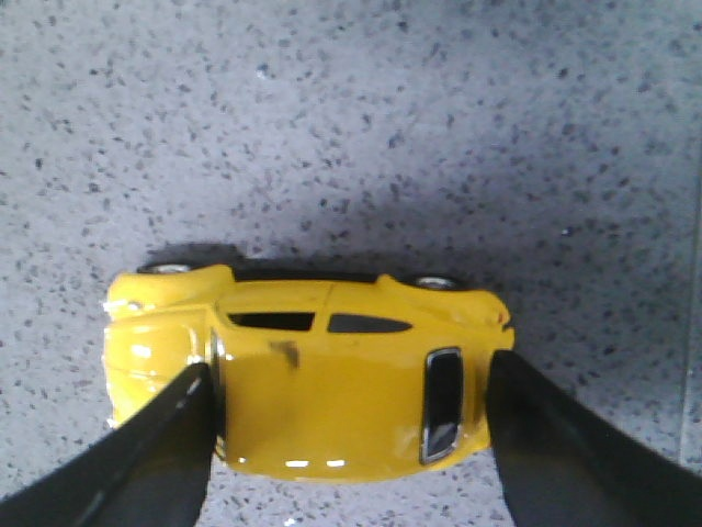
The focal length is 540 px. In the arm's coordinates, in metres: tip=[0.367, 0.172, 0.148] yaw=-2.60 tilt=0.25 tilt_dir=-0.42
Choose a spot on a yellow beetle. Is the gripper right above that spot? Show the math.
Yellow beetle: at (349, 381)
Spot straight below the gripper: (361, 399)
Error right in the picture ≈ -0.002 m
Error up in the picture ≈ 0.006 m
Picture right, in the arm's axes = (cos(yaw), sin(yaw)) = (cos(-2.60), sin(-2.60)) = (-0.857, -0.516)
Picture up, in the arm's axes = (-sin(yaw), cos(yaw)) = (0.516, -0.857)
Move = error right × picture right + error up × picture up = -0.002 × (-0.857, -0.516) + 0.006 × (0.516, -0.857) = (0.005, -0.004) m
Target = tip + move = (0.367, 0.172) + (0.005, -0.004) = (0.372, 0.168) m
Length of the move = √(0.005² + (-0.004)²) = 0.006 m
Lined up (within 0.02 m)? 0.006 < 0.02, so yes
